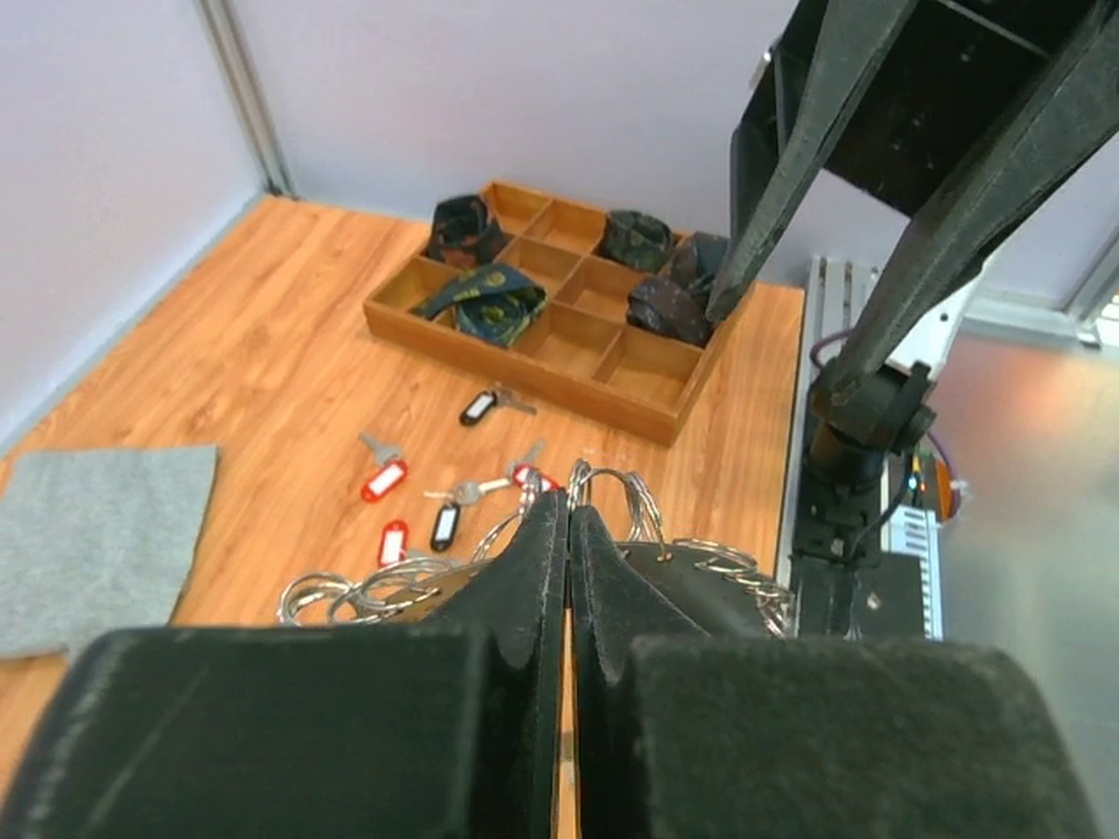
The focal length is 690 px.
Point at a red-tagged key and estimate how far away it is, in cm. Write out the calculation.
Position in the image: (394, 471)
Endpoints: (363, 499), (405, 462)
Size in pixels = √((405 − 363)² + (499 − 462)²) = 56 px
Physical size ≈ 4.9 cm
Depth = focal length × physical size / size in pixels = 690 × 4.9 / 56 = 60.4 cm
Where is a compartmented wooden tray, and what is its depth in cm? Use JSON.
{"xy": [635, 380], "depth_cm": 69.2}
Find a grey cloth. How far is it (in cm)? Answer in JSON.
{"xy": [102, 523], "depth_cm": 56.6}
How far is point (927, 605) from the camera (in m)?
0.541
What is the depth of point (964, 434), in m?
0.656
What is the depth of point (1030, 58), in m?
0.156
